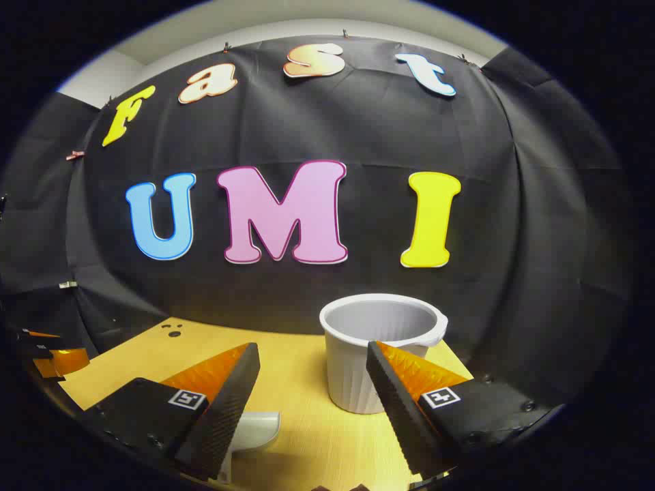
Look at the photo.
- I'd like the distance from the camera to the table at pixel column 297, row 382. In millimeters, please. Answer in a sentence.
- The table at pixel column 297, row 382 lies at roughly 451 mm from the camera.
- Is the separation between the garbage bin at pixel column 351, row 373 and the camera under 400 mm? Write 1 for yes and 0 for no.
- 1
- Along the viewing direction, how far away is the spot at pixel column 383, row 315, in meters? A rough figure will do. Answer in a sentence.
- The distance from the camera to the spot at pixel column 383, row 315 is 0.44 m.
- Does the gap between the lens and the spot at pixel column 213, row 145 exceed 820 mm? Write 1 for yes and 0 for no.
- 0
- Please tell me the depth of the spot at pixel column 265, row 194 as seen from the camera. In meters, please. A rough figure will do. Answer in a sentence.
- The range from the camera to the spot at pixel column 265, row 194 is 0.56 m.
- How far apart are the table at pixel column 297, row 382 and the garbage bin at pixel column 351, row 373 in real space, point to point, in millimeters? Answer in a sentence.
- The vector from the table at pixel column 297, row 382 to the garbage bin at pixel column 351, row 373 has a length of 261 mm.
